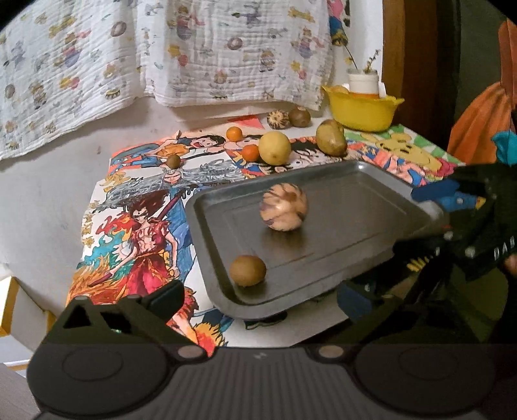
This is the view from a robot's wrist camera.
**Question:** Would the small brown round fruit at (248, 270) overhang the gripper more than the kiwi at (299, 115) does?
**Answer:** no

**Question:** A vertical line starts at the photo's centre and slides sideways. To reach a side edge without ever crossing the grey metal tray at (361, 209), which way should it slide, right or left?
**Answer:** left

